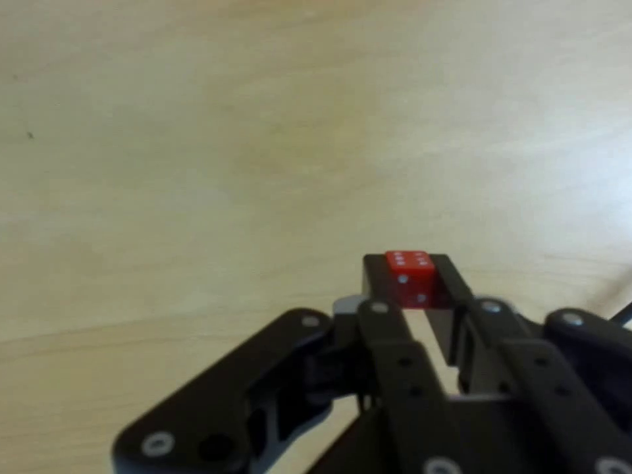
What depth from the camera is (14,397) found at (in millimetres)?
269

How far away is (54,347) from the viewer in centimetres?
25.7

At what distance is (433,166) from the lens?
0.739ft

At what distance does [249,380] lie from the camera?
0.097m

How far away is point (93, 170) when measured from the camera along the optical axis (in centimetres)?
22.1

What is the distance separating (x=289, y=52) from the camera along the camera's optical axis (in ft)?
0.668

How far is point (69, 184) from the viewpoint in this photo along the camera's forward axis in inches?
8.77

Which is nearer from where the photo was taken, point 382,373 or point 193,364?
point 382,373

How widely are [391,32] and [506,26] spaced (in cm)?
4.8

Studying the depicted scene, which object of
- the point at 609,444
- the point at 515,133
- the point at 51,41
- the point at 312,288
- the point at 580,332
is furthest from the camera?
the point at 312,288

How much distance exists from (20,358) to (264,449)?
218 millimetres

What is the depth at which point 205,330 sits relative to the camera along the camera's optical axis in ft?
0.840

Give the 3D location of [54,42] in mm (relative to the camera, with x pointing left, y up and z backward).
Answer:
(108, 80, -199)

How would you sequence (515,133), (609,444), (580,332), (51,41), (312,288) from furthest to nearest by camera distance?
(312,288)
(515,133)
(51,41)
(580,332)
(609,444)

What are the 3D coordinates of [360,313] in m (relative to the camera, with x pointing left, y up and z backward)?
(-0.011, -0.020, -0.125)

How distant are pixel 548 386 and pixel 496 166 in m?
0.155

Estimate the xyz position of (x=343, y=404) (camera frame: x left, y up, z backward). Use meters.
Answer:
(-0.016, -0.096, -0.277)

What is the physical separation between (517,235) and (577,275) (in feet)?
0.138

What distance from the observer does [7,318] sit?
250 mm

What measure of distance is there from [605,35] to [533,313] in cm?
13.8

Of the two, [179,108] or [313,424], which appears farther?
[179,108]

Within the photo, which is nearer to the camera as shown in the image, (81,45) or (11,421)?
(81,45)
